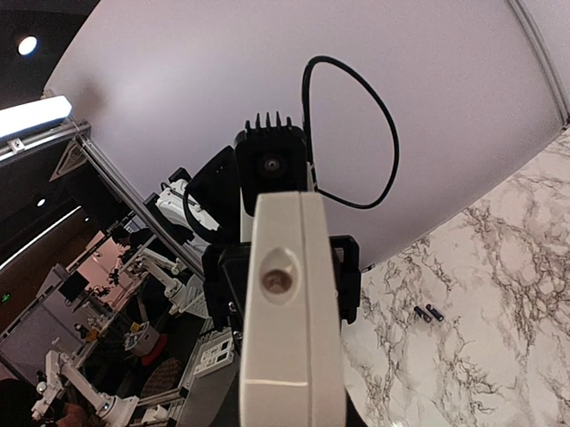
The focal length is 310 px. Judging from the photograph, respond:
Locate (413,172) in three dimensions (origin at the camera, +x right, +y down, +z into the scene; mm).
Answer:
(300, -86, 631)

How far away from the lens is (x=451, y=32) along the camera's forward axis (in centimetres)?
50.0

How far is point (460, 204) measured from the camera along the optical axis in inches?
24.07

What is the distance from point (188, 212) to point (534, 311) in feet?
1.645

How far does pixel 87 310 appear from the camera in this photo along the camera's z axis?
264.4cm

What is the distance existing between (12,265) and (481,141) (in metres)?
5.344

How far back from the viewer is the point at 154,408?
752 millimetres

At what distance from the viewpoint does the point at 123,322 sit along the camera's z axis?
290.3 centimetres

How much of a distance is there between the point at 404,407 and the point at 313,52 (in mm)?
644

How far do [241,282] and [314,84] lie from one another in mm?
530

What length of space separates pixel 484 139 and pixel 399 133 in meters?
0.215

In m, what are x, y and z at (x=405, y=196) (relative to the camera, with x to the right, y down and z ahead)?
(0.289, -0.034, 0.654)

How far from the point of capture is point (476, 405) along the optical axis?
0.272 metres

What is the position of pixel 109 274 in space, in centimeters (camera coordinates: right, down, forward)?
(-212.7, 79.7, 341.9)

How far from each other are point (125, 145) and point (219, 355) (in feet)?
1.994

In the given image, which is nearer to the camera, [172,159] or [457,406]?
[457,406]

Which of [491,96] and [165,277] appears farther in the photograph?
[165,277]

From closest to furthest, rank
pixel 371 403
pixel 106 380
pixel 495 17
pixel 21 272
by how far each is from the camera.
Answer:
pixel 371 403, pixel 495 17, pixel 106 380, pixel 21 272

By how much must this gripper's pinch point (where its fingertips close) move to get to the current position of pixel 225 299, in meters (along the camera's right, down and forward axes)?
(-0.038, 0.009, 0.107)

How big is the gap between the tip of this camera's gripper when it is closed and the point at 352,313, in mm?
119

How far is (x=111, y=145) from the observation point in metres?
0.703

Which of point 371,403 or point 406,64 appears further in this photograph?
point 406,64

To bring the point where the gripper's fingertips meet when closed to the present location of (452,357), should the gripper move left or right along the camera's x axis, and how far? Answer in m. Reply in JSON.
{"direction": "right", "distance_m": 0.248}

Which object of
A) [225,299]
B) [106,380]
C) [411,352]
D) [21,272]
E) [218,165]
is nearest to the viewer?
[225,299]

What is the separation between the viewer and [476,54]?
50.9 cm

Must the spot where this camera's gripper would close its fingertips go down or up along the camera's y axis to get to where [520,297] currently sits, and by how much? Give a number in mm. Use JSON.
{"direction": "down", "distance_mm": 74}

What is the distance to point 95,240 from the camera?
3.778 m
